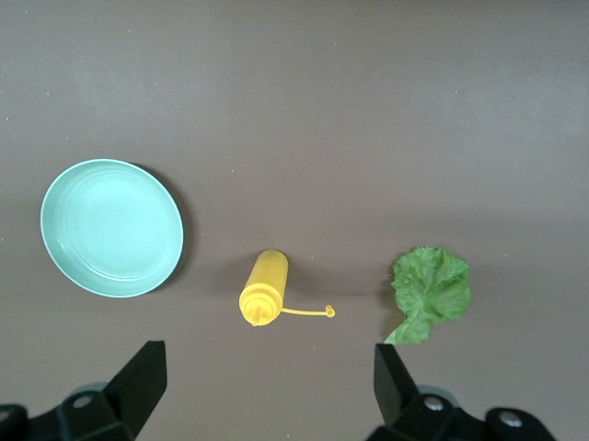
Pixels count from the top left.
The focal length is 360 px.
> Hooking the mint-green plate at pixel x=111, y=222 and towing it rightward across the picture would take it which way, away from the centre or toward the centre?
toward the centre
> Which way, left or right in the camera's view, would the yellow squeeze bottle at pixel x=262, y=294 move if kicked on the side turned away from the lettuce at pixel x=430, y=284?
right
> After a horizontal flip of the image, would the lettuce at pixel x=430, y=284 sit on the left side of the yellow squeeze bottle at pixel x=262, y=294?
yes
